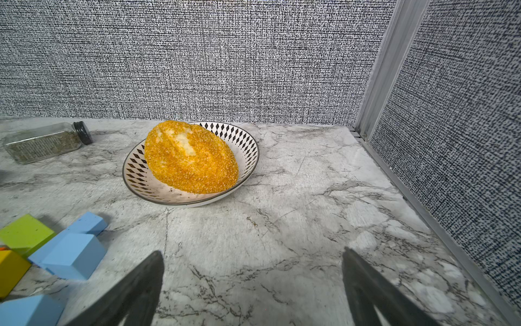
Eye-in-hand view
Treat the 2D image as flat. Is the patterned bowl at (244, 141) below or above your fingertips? In the 2D image, the patterned bowl at (244, 141) is above the fingertips.
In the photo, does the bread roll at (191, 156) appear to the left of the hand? Yes
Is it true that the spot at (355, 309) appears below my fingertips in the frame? Yes.
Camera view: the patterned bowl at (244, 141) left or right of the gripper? Should be left.
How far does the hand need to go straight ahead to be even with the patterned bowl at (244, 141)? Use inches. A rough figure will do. 10in from the fingertips.
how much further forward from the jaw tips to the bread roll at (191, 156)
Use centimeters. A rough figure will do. Looks like 15cm.
